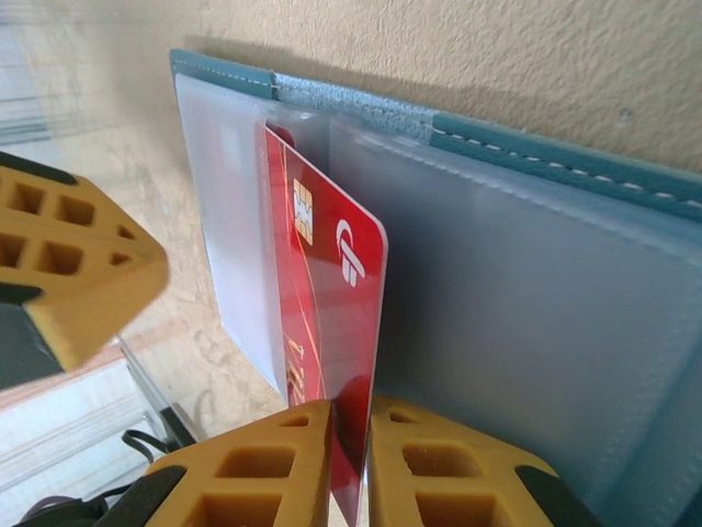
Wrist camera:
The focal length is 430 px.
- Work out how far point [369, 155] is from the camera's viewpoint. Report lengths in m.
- 0.077 m
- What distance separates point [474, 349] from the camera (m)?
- 0.073 m
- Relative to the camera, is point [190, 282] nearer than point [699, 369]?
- no
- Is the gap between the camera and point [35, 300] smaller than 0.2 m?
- yes
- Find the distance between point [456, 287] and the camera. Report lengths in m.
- 0.072 m
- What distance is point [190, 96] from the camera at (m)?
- 0.117 m
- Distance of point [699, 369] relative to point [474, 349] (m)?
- 0.031 m
